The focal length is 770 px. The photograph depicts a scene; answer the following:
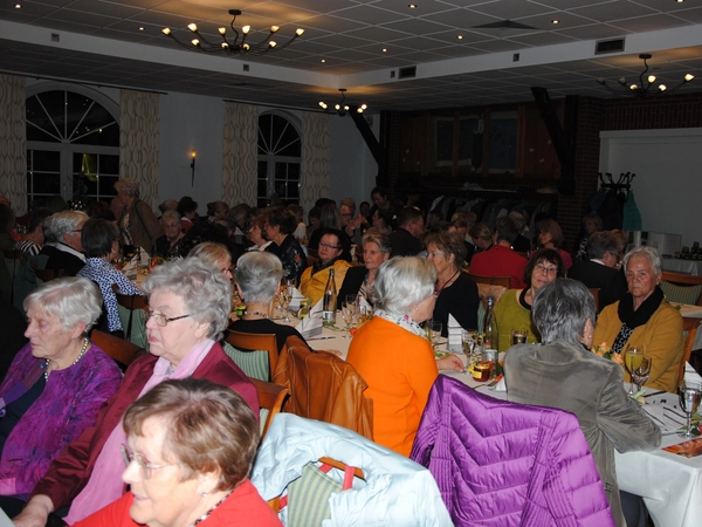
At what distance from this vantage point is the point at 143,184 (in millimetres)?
14604

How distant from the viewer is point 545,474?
237 cm

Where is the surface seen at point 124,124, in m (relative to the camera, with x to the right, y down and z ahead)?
(-4.15, -2.54, 14.33)

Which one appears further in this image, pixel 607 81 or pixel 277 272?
pixel 607 81

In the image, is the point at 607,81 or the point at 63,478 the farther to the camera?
the point at 607,81

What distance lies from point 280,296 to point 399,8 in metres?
3.77

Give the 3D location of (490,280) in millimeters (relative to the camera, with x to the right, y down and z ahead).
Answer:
(1127, 137, 6180)

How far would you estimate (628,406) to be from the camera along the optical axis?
8.64 feet

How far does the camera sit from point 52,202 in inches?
390

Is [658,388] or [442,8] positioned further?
[442,8]

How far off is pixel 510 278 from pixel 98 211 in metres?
6.31

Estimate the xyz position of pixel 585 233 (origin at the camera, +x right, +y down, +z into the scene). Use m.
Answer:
(3.52, -0.45, 11.46)

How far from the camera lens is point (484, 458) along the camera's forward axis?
2501mm

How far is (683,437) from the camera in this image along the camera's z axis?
113 inches

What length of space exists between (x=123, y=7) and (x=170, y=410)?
7.72m

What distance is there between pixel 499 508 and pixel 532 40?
25.5 feet

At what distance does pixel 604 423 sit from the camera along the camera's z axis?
2.61 meters

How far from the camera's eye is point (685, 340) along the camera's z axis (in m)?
4.18

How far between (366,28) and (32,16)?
13.1ft

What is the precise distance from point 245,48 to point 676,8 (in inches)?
174

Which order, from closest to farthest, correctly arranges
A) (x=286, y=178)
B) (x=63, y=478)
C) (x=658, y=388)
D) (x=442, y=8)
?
(x=63, y=478) < (x=658, y=388) < (x=442, y=8) < (x=286, y=178)

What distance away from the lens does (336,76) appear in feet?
42.8

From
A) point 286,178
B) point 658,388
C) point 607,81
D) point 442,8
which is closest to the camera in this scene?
point 658,388
